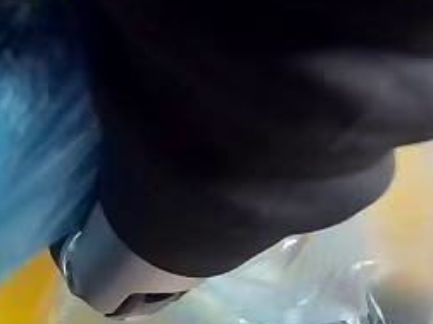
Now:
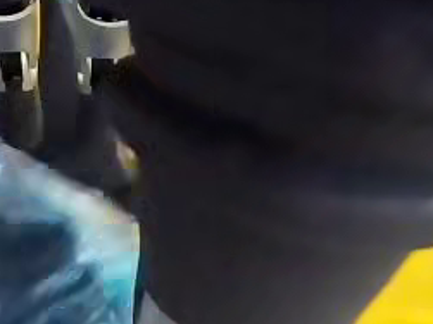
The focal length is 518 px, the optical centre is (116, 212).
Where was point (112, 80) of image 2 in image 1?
on the gripper
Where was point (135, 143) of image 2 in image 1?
on the gripper
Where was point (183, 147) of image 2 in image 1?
on the gripper
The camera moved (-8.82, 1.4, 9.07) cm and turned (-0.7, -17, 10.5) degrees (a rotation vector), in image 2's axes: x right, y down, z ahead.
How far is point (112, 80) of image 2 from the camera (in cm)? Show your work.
In image 1: it moves with the camera, so can't triangulate
Depth: about 6.9 cm
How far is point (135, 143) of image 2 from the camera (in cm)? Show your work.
In image 1: it moves with the camera, so can't triangulate
Depth: about 6.8 cm
